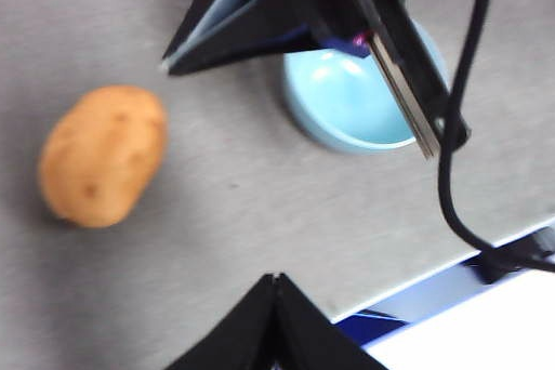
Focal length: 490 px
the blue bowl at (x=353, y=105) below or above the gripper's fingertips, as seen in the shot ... above
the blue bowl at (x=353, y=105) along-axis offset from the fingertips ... 11.5 inches
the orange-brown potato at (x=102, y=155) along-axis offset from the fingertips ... 6.3 inches
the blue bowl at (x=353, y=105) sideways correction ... right: 2.5 inches
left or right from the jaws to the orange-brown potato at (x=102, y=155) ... left
